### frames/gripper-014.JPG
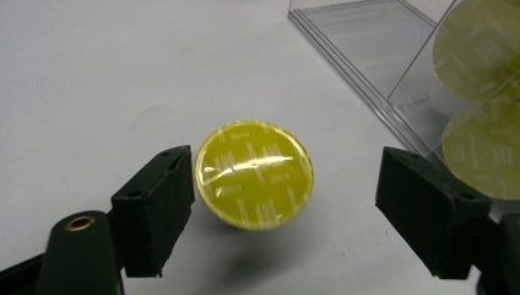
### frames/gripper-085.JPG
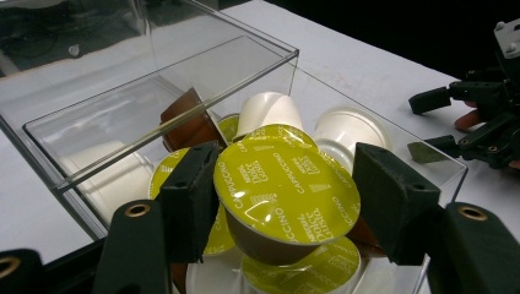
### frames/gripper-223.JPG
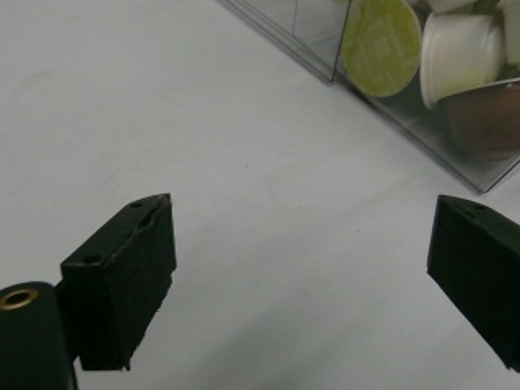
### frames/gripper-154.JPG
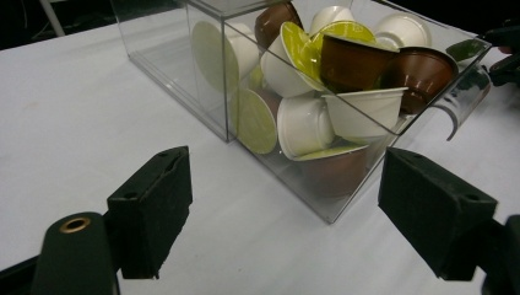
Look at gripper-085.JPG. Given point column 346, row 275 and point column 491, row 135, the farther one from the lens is point column 491, row 135.
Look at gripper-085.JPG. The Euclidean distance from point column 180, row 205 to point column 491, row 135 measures 30.4 cm.
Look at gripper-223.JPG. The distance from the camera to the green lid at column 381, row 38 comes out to 26.4 cm.
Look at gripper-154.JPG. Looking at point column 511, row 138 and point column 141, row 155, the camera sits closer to point column 141, row 155.
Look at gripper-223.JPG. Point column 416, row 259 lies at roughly 22.1 cm from the camera.
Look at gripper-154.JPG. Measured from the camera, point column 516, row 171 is 28.3 cm away.
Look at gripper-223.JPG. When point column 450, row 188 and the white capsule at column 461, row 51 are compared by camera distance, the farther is point column 450, row 188.
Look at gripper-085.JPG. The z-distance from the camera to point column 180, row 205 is 6.8 cm.
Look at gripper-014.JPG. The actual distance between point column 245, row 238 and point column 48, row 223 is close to 13.0 cm.
